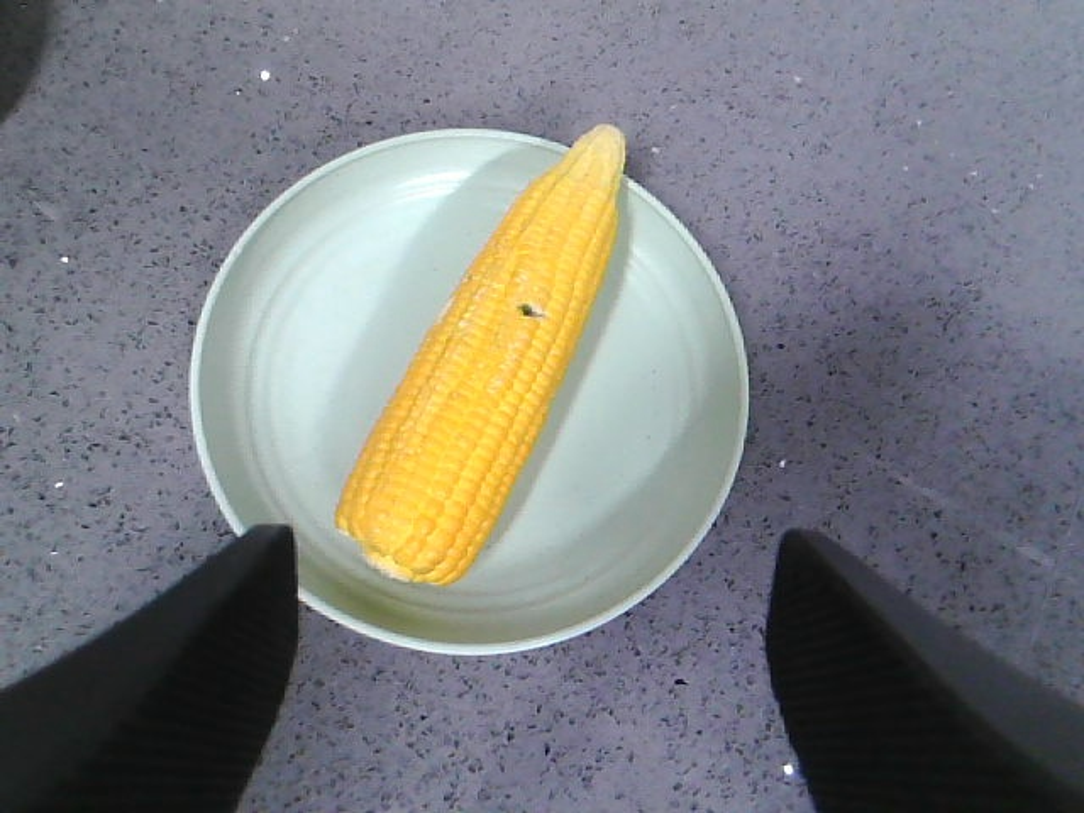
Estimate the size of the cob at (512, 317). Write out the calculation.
Actual size ≈ 17.2 cm
Edge pixels: (385, 573), (608, 126)
Apparent size = √((608 - 385)² + (573 - 126)²) = 500 px
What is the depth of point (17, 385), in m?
0.28
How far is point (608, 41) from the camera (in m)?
0.37
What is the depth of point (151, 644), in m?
0.08
